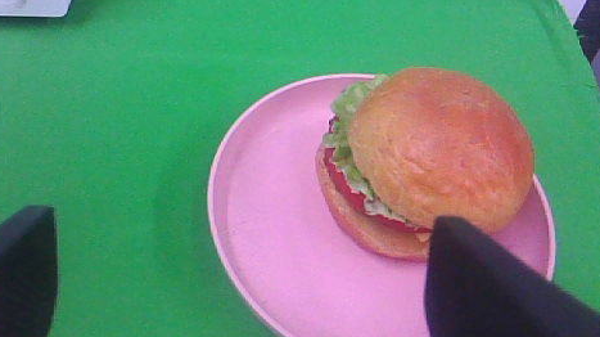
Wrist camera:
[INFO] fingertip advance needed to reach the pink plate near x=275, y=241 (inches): 8.9
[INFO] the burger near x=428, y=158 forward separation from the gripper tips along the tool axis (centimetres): 19.1
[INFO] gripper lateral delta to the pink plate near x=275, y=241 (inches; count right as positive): +0.8
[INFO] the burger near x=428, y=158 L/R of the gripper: right
